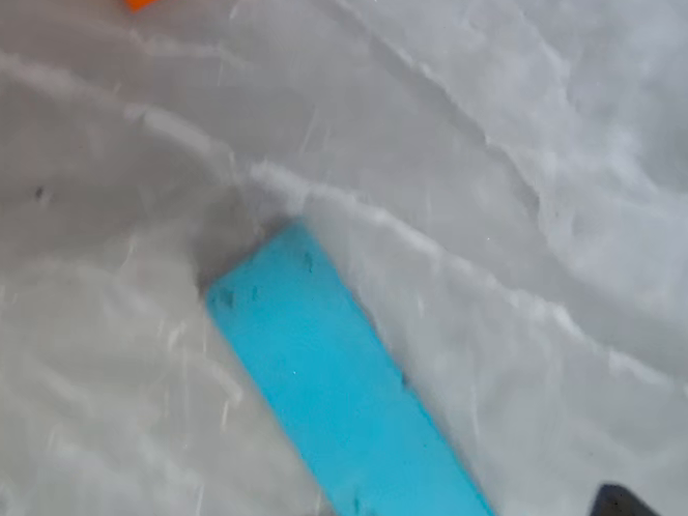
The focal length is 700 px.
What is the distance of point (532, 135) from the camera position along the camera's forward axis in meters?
0.190

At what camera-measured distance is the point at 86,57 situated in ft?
0.543

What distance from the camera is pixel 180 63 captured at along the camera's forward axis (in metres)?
0.171

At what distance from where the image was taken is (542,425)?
0.627 ft

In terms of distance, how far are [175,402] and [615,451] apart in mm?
110

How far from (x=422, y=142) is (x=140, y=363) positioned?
0.088m

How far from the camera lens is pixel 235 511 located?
0.577 ft

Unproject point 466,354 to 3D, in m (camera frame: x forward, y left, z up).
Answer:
(0.187, -0.029, -0.021)

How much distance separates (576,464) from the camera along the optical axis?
193mm

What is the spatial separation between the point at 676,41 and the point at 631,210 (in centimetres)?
4.6

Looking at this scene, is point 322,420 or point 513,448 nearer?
point 322,420

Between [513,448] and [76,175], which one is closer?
[76,175]

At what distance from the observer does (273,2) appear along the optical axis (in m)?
0.176

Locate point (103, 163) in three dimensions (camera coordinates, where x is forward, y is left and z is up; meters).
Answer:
(0.167, 0.061, 0.022)

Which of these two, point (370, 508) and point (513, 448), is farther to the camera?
point (513, 448)

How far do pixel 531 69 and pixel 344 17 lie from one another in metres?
0.052

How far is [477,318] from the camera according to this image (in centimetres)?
18.8

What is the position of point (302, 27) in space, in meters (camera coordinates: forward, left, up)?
(0.177, 0.012, 0.057)

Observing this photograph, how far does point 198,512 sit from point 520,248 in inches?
3.96

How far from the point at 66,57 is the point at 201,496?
0.348 ft

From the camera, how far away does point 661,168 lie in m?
0.197
